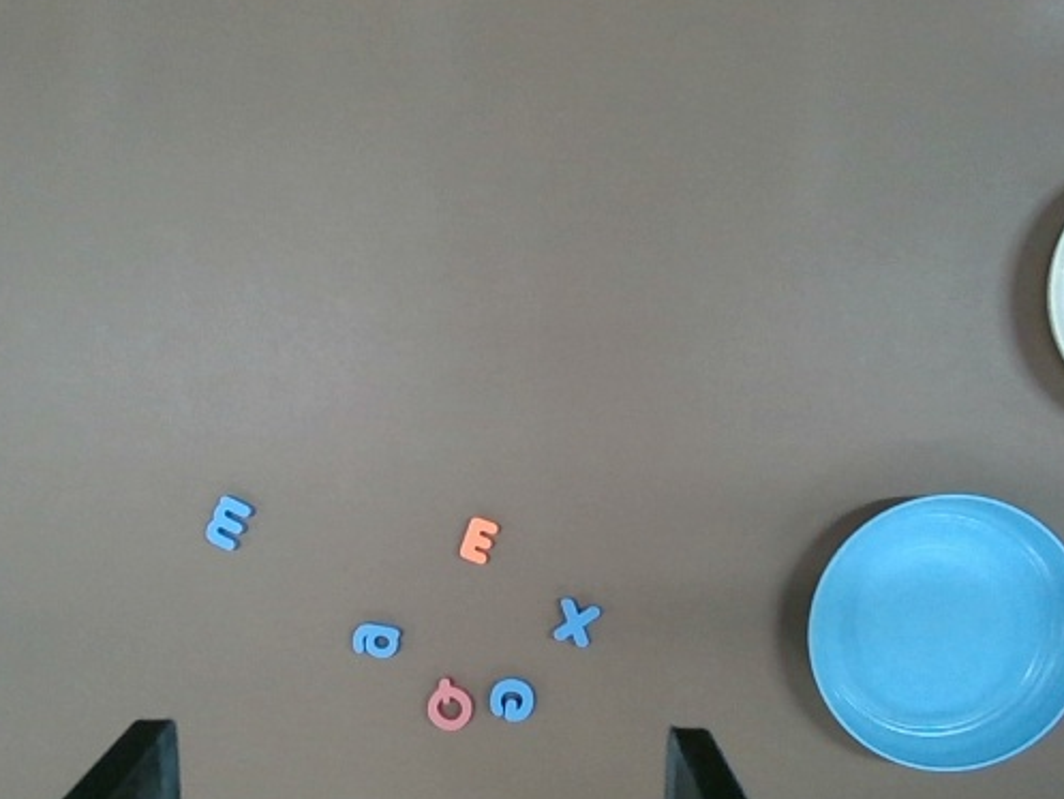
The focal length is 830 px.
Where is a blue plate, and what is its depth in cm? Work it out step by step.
Pixel: (951, 607)
Endpoints: (950, 495), (950, 770)
Span in the image = 770 − 495 = 275 px
Physical span ≈ 19.6 cm
Distance = focal length × physical span ÷ span in the image = 830 × 19.6 ÷ 275 = 59.2 cm
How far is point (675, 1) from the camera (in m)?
0.589
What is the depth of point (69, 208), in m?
0.611
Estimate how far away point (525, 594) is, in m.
0.613
